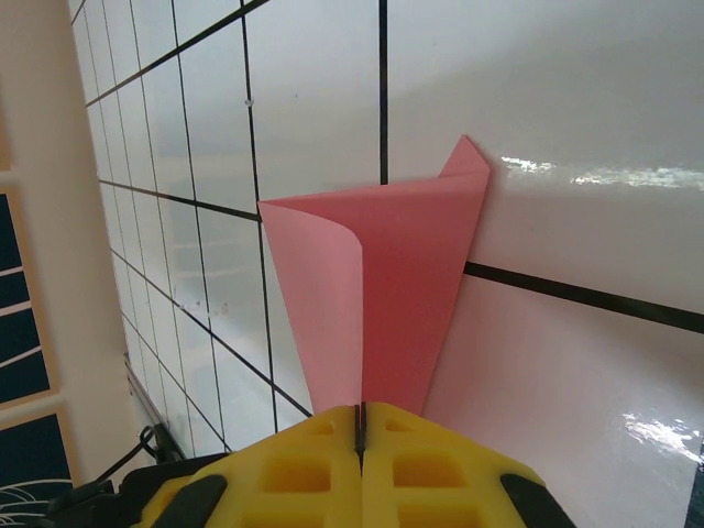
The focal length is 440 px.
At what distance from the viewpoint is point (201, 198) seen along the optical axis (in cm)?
29.7

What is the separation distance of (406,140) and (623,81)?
2.50 inches

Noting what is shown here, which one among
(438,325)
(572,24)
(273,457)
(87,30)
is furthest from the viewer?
(87,30)

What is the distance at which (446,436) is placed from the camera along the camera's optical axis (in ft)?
0.24

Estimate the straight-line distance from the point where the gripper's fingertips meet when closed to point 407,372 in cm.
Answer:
5.1

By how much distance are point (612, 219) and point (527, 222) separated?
0.02 m

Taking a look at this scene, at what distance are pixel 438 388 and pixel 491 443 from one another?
0.078 feet

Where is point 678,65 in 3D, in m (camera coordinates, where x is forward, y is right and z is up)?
(0.081, 0.062, 0.038)

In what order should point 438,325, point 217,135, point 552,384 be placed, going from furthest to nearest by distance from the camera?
point 217,135 → point 438,325 → point 552,384

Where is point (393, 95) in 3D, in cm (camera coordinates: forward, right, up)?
(14.0, 1.3, 5.6)

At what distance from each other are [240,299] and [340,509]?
9.10 inches

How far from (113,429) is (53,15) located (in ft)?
2.11

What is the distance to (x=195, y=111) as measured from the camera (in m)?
0.28

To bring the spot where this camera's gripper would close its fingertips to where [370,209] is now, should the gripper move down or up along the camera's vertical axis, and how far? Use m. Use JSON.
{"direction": "up", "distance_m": 0.051}

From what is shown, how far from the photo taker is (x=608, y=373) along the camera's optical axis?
10.2 centimetres

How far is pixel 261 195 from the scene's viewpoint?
22.7cm

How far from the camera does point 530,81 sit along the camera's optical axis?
0.10 meters

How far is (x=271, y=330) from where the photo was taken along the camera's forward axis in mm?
248

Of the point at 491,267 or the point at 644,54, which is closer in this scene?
the point at 644,54

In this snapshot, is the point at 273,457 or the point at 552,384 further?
the point at 552,384

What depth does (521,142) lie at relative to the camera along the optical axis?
0.357 feet

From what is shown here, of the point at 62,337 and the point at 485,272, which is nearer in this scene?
the point at 485,272

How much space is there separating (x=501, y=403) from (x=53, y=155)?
2.283 feet

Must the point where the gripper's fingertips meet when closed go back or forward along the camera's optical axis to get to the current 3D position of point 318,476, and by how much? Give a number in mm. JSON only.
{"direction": "back", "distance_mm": 23}

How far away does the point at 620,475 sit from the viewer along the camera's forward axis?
104 mm

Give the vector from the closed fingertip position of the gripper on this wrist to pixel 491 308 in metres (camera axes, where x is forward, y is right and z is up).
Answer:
(0.033, 0.038, 0.023)

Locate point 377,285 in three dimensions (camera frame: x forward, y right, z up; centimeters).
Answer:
(12.6, 0.8, -0.5)
